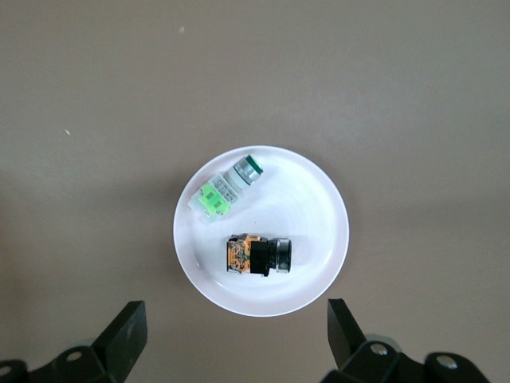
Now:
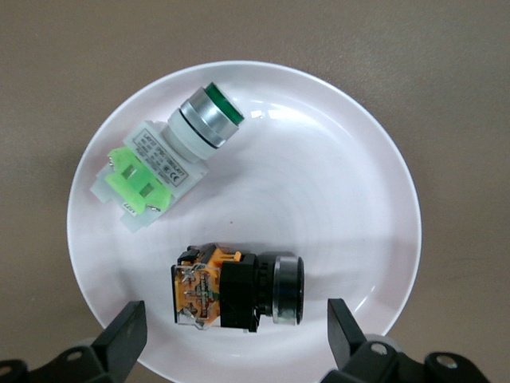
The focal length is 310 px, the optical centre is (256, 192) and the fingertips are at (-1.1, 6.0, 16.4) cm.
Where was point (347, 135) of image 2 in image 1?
[313, 179]
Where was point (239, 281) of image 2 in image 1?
[260, 249]
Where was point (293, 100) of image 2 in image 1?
[287, 162]
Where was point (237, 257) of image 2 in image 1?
[258, 239]
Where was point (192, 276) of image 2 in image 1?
[236, 247]
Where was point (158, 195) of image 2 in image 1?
[223, 207]
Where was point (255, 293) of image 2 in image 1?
[267, 256]
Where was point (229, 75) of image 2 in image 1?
[257, 151]
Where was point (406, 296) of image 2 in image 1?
[341, 262]
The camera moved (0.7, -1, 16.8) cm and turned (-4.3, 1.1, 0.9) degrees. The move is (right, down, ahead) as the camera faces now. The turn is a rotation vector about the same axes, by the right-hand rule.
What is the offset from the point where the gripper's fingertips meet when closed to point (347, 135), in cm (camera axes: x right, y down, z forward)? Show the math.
Match in image 1: (313, 179)
Lens distortion: small
Without the rotation = (313, 179) rotated by (4.3, -1.1, -0.9) degrees = (307, 155)
Disparity in x = 307 - 347 = -40 px
Pixels from centre = 307 - 256 = 51 px
Depth = (focal length · move right - pixels from centre · move ahead) / disparity = (310 · 0.7 - 51 · 16.8) / (-40) = (217 - 856.8) / (-40) = -639.8 / (-40) = 16.0 cm
Right of the camera = (x - centre x) · depth / focal length = (347 - 256) · 16.0 / 310 = 4.7 cm
Down from the camera = (y - centre y) · depth / focal length = (135 - 192) · 16.0 / 310 = -2.9 cm
From the fingertips = (right, down, depth) - fingertips = (4.7, -2.9, 16.0) - (-1.1, 6.0, 16.4) = (5.8, -8.9, -0.4) cm
Is that point where the fingertips would close? no
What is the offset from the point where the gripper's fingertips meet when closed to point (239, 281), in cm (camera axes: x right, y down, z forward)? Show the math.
Match in image 1: (260, 249)
Lens distortion: small
Without the rotation = (260, 249) rotated by (4.3, -1.1, -0.9) degrees = (255, 225)
Disparity in y = 225 - 281 = -56 px
Pixels from centre = 225 - 192 = 33 px
Depth = (focal length · move down - pixels from centre · move ahead) / disparity = (310 · (-1) - 33 · 16.8) / (-56) = (-310 - 554.4) / (-56) = -864.4 / (-56) = 15.4 cm
Right of the camera = (x - centre x) · depth / focal length = (239 - 256) · 15.4 / 310 = -0.8 cm
Down from the camera = (y - centre y) · depth / focal length = (281 - 192) · 15.4 / 310 = 4.4 cm
From the fingertips = (right, down, depth) - fingertips = (-0.8, 4.4, 15.4) - (-1.1, 6.0, 16.4) = (0.3, -1.6, -1.0) cm
Is that point where the fingertips would close? maybe
